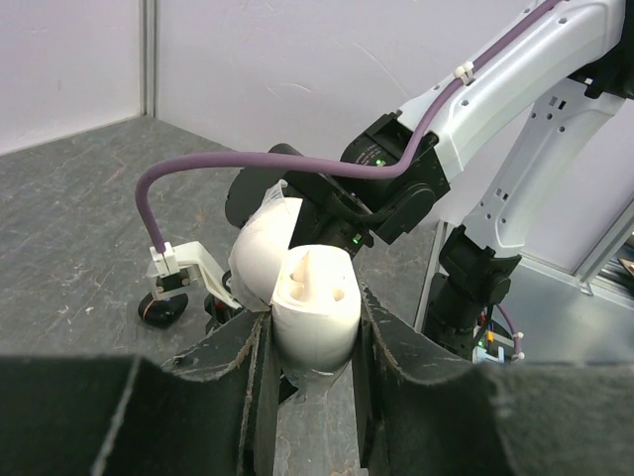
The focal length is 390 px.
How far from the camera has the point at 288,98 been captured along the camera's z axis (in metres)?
0.806

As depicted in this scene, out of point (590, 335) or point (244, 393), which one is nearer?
point (244, 393)

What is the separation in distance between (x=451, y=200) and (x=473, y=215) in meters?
0.348

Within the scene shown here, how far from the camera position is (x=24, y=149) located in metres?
0.654

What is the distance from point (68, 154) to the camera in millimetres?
677

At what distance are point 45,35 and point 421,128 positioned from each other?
70.3 centimetres

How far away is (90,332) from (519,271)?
0.701m

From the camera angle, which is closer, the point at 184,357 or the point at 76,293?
the point at 184,357

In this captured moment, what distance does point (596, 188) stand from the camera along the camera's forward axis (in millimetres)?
689

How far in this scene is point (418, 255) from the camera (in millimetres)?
693

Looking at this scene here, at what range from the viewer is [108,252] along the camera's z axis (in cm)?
50.9

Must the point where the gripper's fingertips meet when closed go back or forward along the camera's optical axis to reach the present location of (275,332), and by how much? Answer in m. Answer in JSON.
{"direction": "back", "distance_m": 0.043}

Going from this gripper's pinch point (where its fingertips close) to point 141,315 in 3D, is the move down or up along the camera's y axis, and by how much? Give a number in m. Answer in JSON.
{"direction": "down", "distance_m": 0.066}

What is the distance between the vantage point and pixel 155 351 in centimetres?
41.0

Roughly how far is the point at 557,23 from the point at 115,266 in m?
0.523

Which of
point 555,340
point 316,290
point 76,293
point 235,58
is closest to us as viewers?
point 316,290

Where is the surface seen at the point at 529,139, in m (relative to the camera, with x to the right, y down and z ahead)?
(0.211, -0.103, 0.394)

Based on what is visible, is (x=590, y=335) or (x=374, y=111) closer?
(x=590, y=335)

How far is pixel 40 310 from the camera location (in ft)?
1.358

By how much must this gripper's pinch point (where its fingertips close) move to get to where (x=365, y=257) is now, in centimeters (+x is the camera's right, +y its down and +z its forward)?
(7.2, 1.1, 49.9)

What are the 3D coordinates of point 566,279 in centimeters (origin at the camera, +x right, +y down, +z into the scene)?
(47.4, 7.7, 75.0)

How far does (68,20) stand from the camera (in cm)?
67.5

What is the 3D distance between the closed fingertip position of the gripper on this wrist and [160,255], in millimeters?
170

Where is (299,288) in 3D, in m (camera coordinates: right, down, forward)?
(-0.007, 0.014, 0.110)

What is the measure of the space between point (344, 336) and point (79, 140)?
2.649 feet

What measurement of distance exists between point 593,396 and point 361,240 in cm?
28.3

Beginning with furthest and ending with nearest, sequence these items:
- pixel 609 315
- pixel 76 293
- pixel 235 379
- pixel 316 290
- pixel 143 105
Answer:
1. pixel 143 105
2. pixel 609 315
3. pixel 76 293
4. pixel 316 290
5. pixel 235 379
